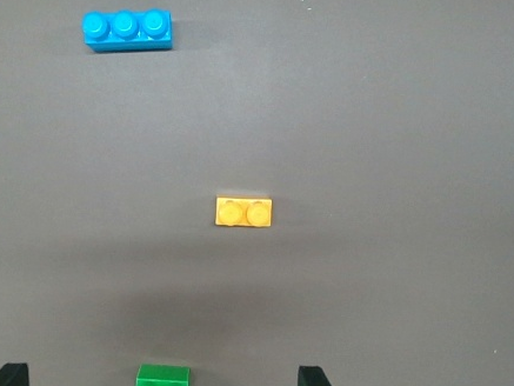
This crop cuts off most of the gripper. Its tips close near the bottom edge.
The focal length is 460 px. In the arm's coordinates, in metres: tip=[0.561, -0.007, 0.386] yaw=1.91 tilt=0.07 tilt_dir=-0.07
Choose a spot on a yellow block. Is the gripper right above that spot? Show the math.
Yellow block: at (235, 211)
Spot straight below the gripper: (194, 207)
Error right in the picture: about 0.048 m
Error up in the picture: about 0.001 m
Picture right, in the arm's axes = (cos(yaw), sin(yaw)) = (cos(1.91), sin(1.91)) = (-0.333, 0.943)
Picture up, in the arm's axes = (-sin(yaw), cos(yaw)) = (-0.943, -0.333)
Move = error right * picture right + error up * picture up = 0.048 * (-0.333, 0.943) + 0.001 * (-0.943, -0.333) = (-0.017, 0.045) m
Target = tip + move = (0.561, -0.007) + (-0.017, 0.045) = (0.544, 0.038) m
Distance to move = sqrt((-0.017)^2 + 0.045^2) = 0.048 m
Lined up (within 0.02 m)? 0.048 >= 0.02, so no
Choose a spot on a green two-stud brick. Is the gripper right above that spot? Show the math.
Green two-stud brick: at (162, 384)
Spot straight below the gripper: (194, 207)
Error right in the picture: about -0.042 m
Error up in the picture: about -0.208 m
Picture right, in the arm's axes = (cos(yaw), sin(yaw)) = (cos(1.91), sin(1.91)) = (-0.333, 0.943)
Picture up, in the arm's axes = (-sin(yaw), cos(yaw)) = (-0.943, -0.333)
Move = error right * picture right + error up * picture up = -0.042 * (-0.333, 0.943) + (-0.208) * (-0.943, -0.333) = (0.210, 0.030) m
Target = tip + move = (0.561, -0.007) + (0.210, 0.030) = (0.771, 0.023) m
Distance to move = sqrt(0.210^2 + 0.030^2) = 0.212 m
Lined up (within 0.02 m)? 0.212 >= 0.02, so no
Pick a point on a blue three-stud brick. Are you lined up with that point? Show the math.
Blue three-stud brick: at (124, 31)
Spot straight below the gripper: (194, 207)
Error right in the picture: about -0.069 m
Error up in the picture: about 0.198 m
Picture right, in the arm's axes = (cos(yaw), sin(yaw)) = (cos(1.91), sin(1.91)) = (-0.333, 0.943)
Picture up, in the arm's axes = (-sin(yaw), cos(yaw)) = (-0.943, -0.333)
Move = error right * picture right + error up * picture up = -0.069 * (-0.333, 0.943) + 0.198 * (-0.943, -0.333) = (-0.164, -0.131) m
Target = tip + move = (0.561, -0.007) + (-0.164, -0.131) = (0.397, -0.138) m
Distance to move = sqrt((-0.164)^2 + (-0.131)^2) = 0.210 m
Lined up (within 0.02 m)? 0.210 >= 0.02, so no
